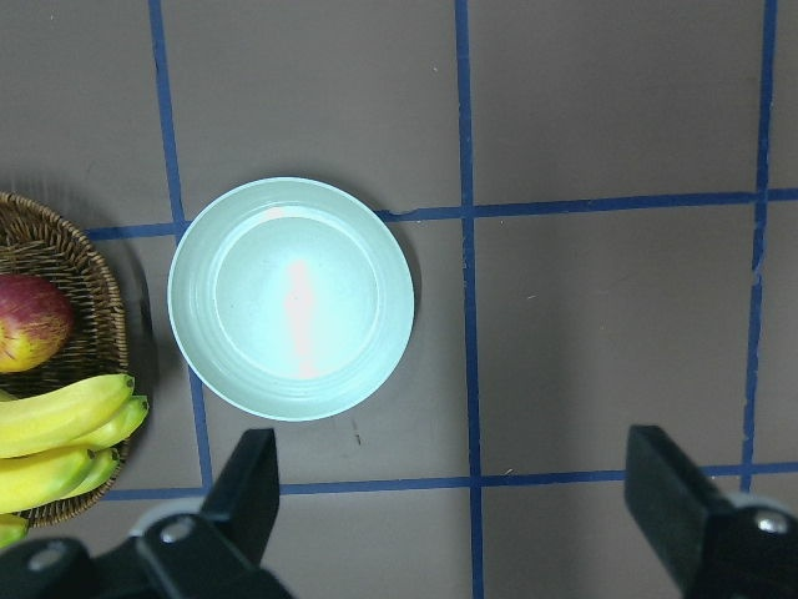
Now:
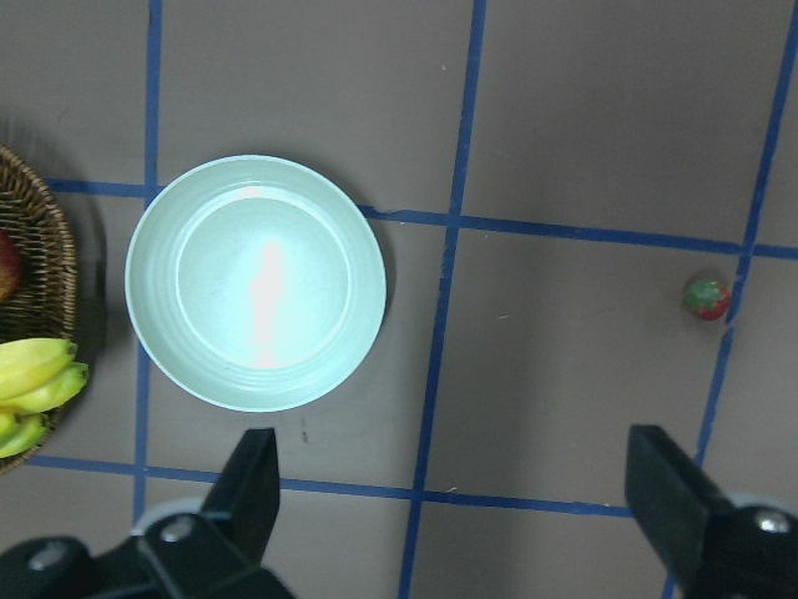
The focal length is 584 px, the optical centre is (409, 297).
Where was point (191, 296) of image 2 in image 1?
[231, 320]
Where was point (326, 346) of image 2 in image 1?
[364, 349]
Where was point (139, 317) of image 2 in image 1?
[186, 346]
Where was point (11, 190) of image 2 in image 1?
[54, 244]
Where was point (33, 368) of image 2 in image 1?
[98, 404]
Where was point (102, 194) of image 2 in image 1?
[136, 236]
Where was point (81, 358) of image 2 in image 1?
[140, 391]
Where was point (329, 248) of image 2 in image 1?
[354, 256]
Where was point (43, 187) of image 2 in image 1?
[82, 237]
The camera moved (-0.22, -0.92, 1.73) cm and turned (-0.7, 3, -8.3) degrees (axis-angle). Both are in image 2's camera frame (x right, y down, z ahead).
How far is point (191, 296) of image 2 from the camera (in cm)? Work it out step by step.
In image 1: (231, 320)
Lens distortion: small
Without the rotation = (231, 320) rotated by (0.7, -3, 8.3) degrees = (196, 285)
Disparity in y = 285 - 296 = -11 px
Pixels from centre = 285 - 297 = -12 px
Depth = (focal length * move down - pixels from centre * move ahead) / disparity = (584 * (-0.92) - (-12) * 1.73) / (-11) = (-537.28 - (-20.76)) / (-11) = -516.52 / (-11) = 47.0 cm
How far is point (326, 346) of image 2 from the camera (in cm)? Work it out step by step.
In image 1: (364, 349)
Lens distortion: small
Without the rotation = (364, 349) rotated by (0.7, -3, 8.3) degrees = (327, 333)
Disparity in y = 333 - 346 = -13 px
Pixels from centre = 333 - 297 = 36 px
Depth = (focal length * move down - pixels from centre * move ahead) / disparity = (584 * (-0.92) - 36 * 1.73) / (-13) = (-537.28 - 62.28) / (-13) = -599.56 / (-13) = 46.1 cm
